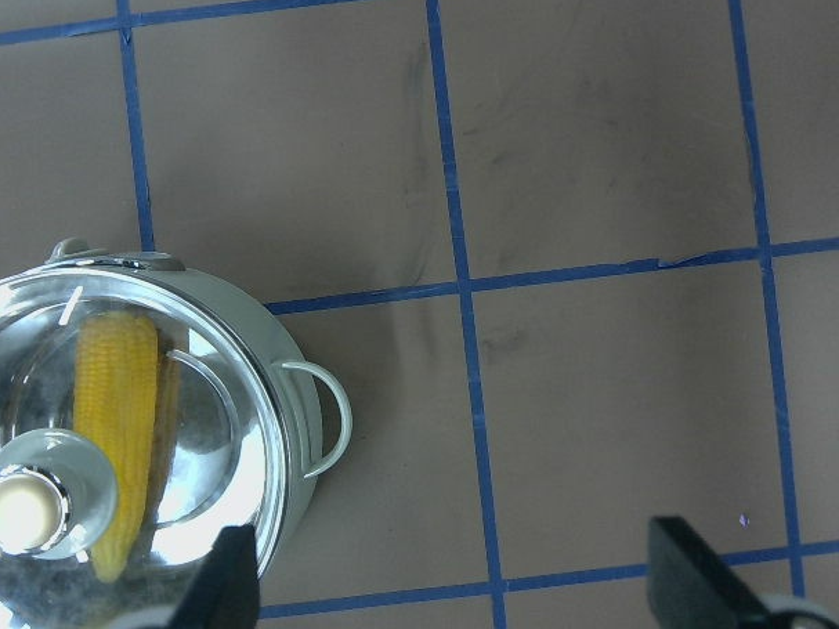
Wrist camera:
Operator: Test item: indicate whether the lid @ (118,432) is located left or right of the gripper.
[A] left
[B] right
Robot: A
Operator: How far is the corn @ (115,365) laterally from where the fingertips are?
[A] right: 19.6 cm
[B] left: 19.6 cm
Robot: B
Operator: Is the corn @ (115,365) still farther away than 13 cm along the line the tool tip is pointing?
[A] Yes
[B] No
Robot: A
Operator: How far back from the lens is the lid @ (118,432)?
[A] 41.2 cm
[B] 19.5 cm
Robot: A
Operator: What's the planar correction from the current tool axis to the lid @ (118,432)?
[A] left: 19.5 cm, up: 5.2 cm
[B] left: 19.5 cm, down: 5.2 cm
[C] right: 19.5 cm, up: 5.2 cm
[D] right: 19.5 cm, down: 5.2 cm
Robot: B
